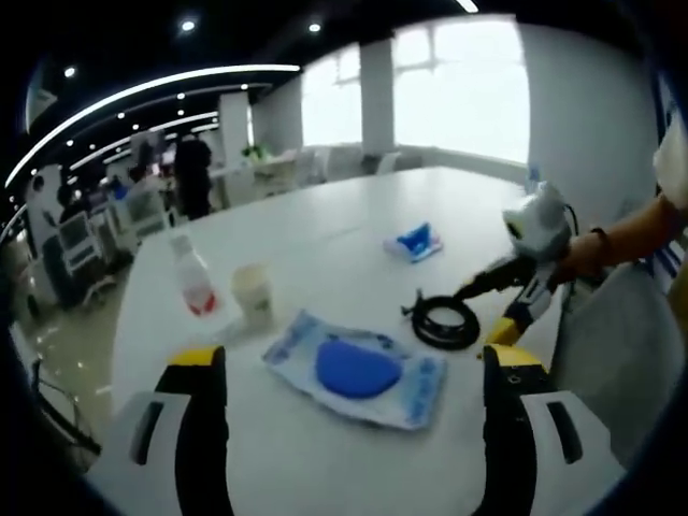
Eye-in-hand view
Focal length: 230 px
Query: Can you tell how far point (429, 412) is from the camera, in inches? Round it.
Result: about 7 inches
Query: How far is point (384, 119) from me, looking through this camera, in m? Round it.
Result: about 2.72 meters
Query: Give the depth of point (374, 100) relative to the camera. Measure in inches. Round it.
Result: about 106 inches
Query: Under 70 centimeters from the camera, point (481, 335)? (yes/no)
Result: yes
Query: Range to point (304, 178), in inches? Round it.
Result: about 104 inches
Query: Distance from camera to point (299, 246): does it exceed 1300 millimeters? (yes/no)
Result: no
